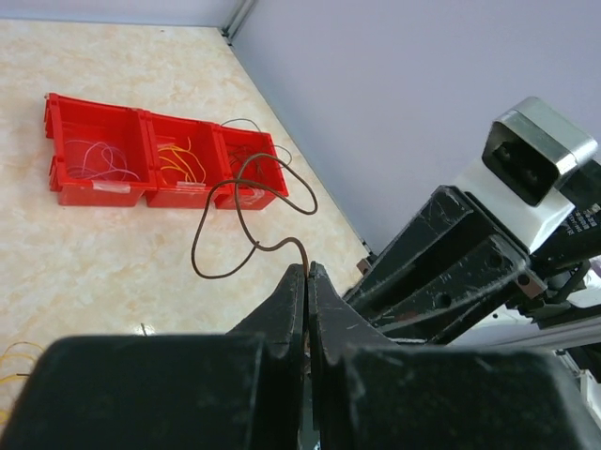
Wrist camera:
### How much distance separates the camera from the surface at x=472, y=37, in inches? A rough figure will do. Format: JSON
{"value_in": 26}

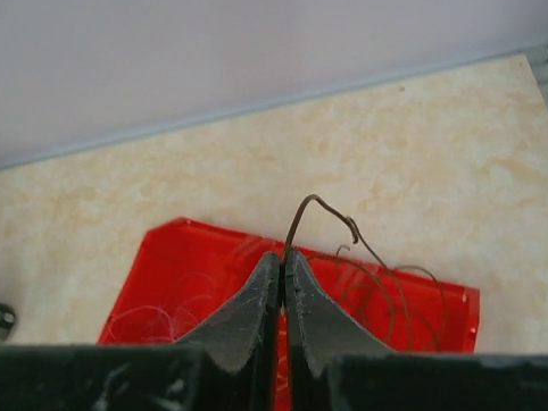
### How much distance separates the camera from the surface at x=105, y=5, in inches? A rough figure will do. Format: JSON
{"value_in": 20}

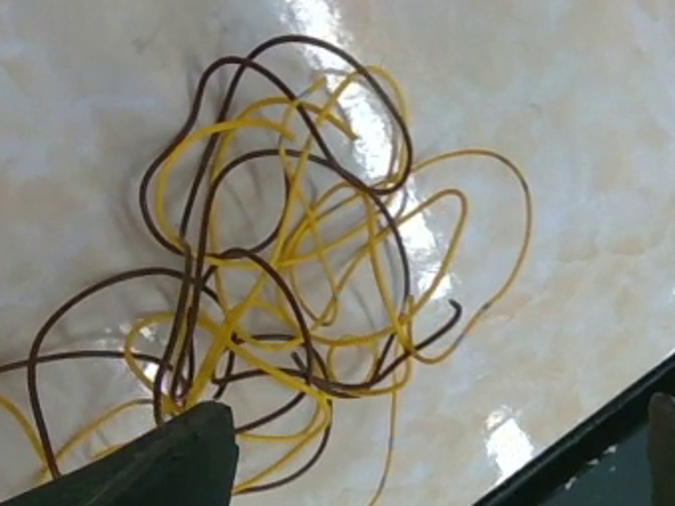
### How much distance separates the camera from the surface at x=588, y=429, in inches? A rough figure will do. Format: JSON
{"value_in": 12}

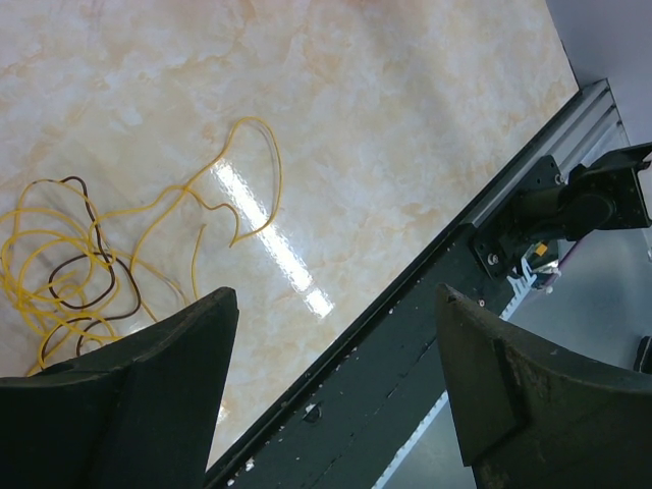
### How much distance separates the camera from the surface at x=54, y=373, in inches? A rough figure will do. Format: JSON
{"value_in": 3}

